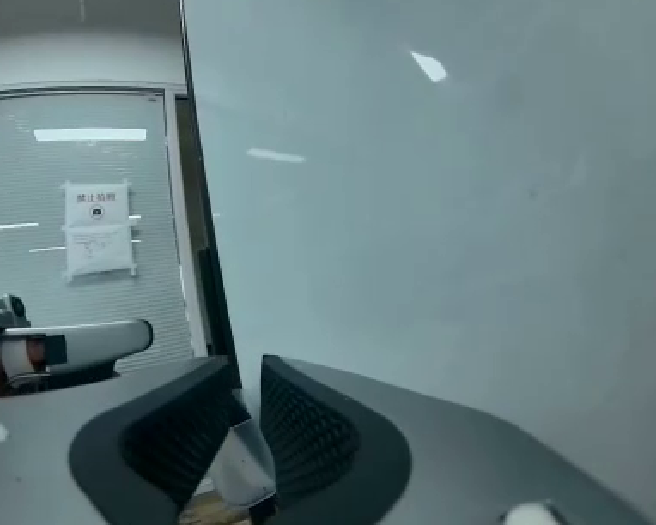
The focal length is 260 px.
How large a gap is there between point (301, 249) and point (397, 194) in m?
0.080

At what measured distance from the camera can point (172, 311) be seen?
1.104 m

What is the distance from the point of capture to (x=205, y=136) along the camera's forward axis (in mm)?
269

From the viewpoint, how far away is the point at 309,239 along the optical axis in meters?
0.178

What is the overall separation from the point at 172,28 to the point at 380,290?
2.290m

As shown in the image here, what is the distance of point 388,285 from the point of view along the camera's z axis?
0.472 ft

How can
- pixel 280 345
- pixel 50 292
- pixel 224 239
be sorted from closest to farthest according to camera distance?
1. pixel 280 345
2. pixel 224 239
3. pixel 50 292

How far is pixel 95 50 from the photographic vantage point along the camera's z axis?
866 millimetres

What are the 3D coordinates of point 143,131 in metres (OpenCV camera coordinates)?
(-0.985, -0.736, 1.075)

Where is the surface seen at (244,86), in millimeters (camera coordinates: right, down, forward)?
(-69, -165, 202)

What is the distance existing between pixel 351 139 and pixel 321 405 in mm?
133

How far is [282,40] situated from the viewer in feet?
0.522

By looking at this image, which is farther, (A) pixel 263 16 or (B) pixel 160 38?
(B) pixel 160 38

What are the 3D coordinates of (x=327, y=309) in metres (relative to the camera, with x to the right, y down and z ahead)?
(0.000, 0.032, 0.177)

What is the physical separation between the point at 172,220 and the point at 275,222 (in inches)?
48.16

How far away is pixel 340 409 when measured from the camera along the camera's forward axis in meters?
0.073

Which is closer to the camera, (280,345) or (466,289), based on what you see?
(466,289)

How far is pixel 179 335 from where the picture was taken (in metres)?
1.112

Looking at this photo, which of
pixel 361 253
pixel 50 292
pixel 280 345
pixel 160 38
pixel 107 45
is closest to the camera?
pixel 361 253

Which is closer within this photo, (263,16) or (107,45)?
(263,16)

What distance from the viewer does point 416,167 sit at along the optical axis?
0.403ft

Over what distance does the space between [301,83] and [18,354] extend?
0.820ft

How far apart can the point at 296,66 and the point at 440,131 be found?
0.117 meters
